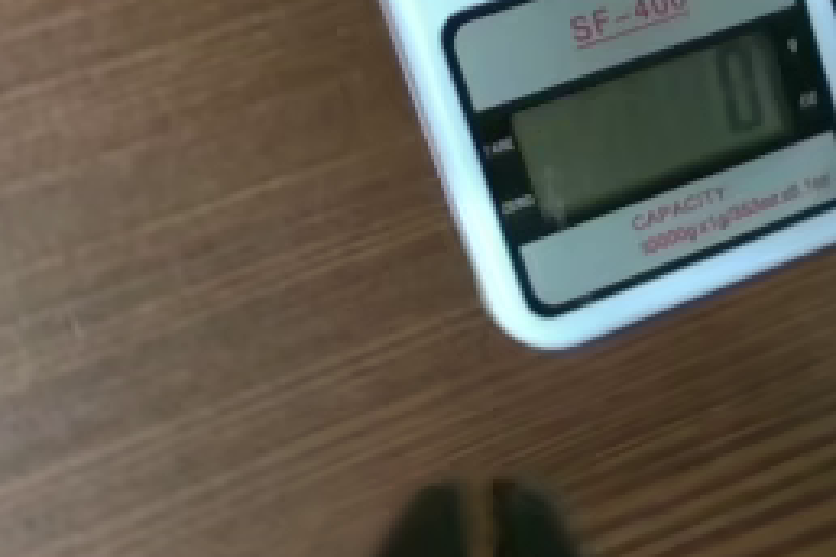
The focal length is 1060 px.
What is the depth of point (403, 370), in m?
0.197
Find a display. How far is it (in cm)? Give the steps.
Position in the image: (639, 131)
Opposite edges: (529, 174), (782, 82)
Size in pixels = sqrt((782 - 529)^2 + (174 - 82)^2) = 269 px
Actual size ≈ 5.1 cm
Distance from the camera = focal length * actual size / size in pixels = 1060 * 5.1 / 269 = 20.1 cm
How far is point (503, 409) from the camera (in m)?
0.200
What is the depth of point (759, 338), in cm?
21.0
